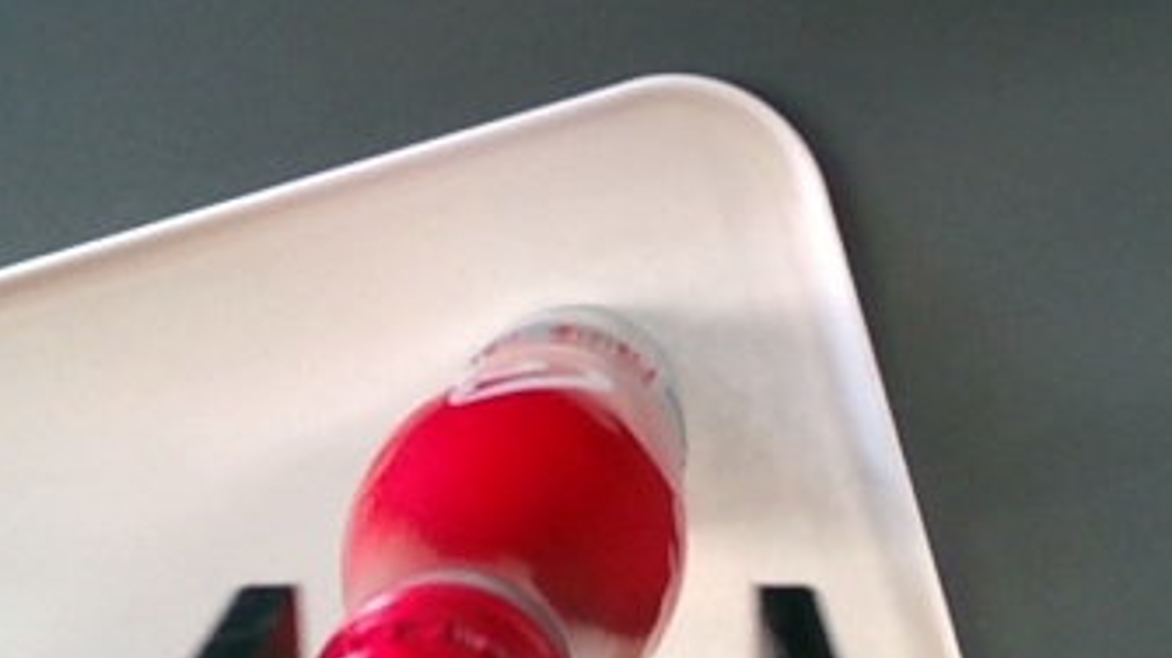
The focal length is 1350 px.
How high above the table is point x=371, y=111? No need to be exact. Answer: Relative to the table, the height of point x=371, y=111 is 0 mm.
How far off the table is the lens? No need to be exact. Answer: The camera is 309 mm above the table.
